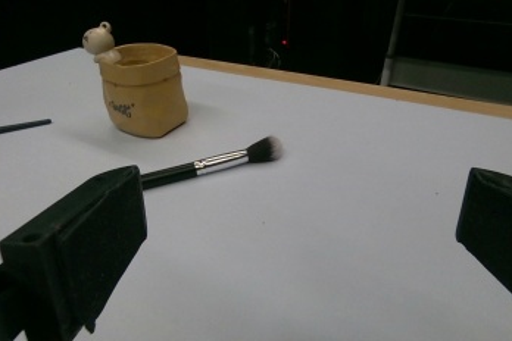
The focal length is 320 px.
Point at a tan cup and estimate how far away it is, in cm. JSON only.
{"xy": [143, 88], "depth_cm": 29.8}
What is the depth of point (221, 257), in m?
0.203
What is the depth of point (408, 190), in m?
0.252
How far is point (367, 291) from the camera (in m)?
0.180
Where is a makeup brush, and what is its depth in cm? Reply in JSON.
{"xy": [264, 152], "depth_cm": 27.9}
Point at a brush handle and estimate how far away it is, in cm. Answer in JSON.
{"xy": [181, 172], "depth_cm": 26.3}
